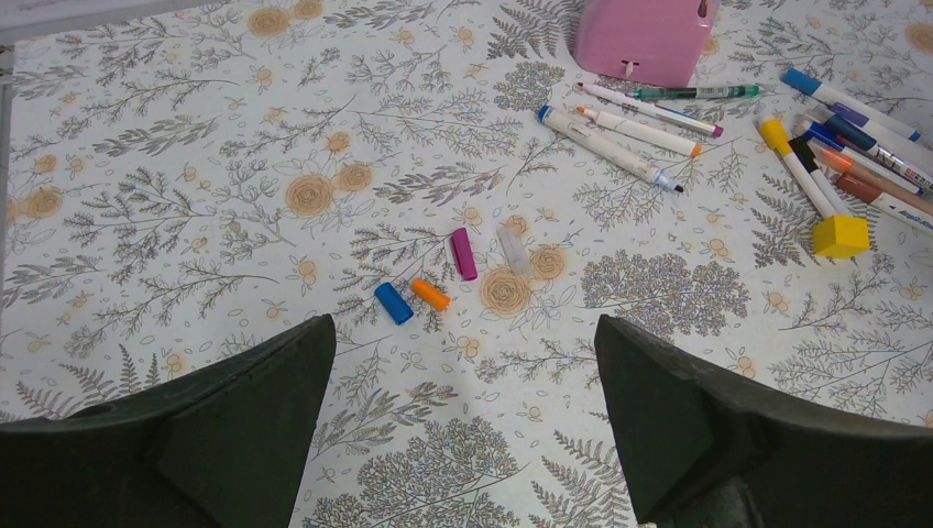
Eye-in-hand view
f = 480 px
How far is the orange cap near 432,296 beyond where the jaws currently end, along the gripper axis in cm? 13.3
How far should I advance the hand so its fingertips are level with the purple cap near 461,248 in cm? 16.9
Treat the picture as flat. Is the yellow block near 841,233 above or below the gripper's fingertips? above
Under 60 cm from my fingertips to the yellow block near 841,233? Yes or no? yes
